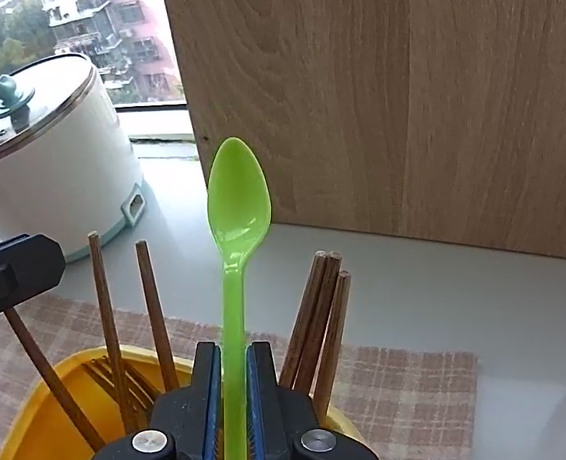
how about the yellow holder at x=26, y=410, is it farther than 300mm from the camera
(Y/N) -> N
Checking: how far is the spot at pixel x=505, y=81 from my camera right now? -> 258mm
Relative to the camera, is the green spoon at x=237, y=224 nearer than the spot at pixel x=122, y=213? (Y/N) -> Y
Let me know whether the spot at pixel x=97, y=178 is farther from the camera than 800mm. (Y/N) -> N
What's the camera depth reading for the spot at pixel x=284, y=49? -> 289mm
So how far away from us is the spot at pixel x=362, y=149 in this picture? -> 325mm
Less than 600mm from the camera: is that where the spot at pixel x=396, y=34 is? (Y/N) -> Y
